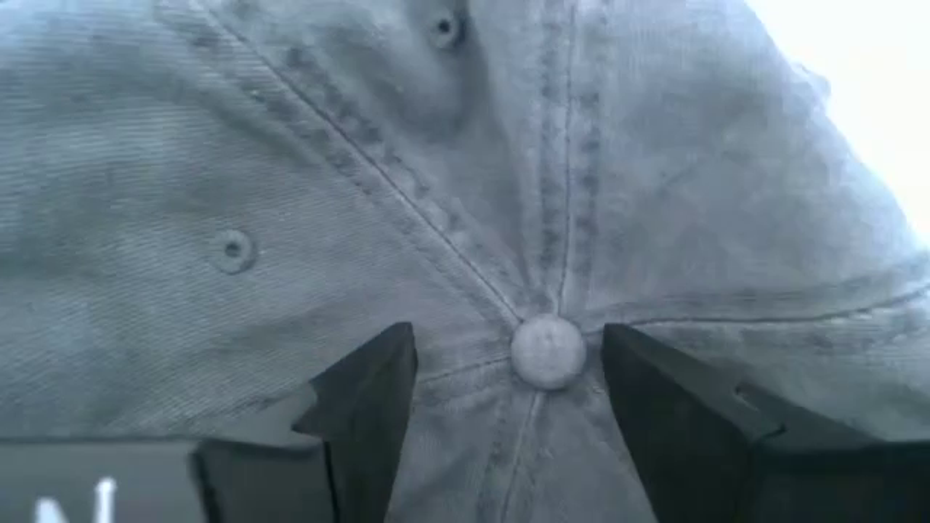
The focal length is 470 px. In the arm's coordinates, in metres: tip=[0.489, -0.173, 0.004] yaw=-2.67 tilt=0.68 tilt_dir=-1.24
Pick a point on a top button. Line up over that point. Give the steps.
Top button: at (548, 353)
Going straight down, the gripper lands at: (512, 347)
Offset right in the image: about 0.007 m
Offset up in the image: about -0.001 m
Image right, in the arm's axes = (cos(yaw), sin(yaw)) = (cos(-2.67), sin(-2.67)) = (-0.891, -0.454)
Image up, in the arm's axes = (-sin(yaw), cos(yaw)) = (0.454, -0.891)
Move = offset right * image right + offset up * image up = 0.007 * (-0.891, -0.454) + (-0.001) * (0.454, -0.891) = (-0.007, -0.002) m
Goal = tip + move = (0.489, -0.173) + (-0.007, -0.002) = (0.482, -0.175) m
Distance to move = sqrt((-0.007)^2 + (-0.002)^2) = 0.007 m
Lined up before the move (within 0.02 m)? 0.007 < 0.02, so yes
